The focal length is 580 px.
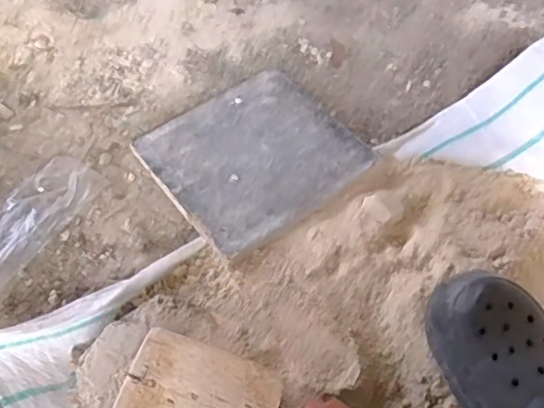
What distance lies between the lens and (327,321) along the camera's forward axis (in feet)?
2.08

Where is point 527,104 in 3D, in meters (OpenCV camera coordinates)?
(0.334, -0.130, 0.780)

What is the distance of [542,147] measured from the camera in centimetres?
77.1

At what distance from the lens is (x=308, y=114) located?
2.617 feet

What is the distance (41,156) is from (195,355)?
40.2 centimetres

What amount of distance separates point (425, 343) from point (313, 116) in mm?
334

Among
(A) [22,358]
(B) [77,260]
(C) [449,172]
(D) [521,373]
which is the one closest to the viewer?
(D) [521,373]

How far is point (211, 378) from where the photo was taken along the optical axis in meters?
0.54

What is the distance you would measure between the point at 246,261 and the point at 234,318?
0.250ft

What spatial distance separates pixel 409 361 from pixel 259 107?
395mm

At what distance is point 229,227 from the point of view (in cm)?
70.6

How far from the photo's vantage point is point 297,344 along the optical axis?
627mm

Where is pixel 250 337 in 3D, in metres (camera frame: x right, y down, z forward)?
(-0.023, 0.142, 0.624)

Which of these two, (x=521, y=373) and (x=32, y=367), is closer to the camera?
(x=521, y=373)

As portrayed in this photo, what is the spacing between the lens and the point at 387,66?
0.89 meters

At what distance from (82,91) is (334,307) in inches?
19.18

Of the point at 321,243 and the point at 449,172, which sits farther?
the point at 449,172

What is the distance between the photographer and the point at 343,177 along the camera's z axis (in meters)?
0.74

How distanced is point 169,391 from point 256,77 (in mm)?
492

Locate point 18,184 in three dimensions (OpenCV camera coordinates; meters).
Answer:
(-0.334, -0.026, 0.757)

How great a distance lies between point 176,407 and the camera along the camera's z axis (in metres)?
0.53

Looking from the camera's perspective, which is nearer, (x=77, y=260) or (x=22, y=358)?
(x=22, y=358)

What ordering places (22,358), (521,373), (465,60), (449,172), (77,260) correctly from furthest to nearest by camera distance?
(465,60)
(449,172)
(77,260)
(22,358)
(521,373)
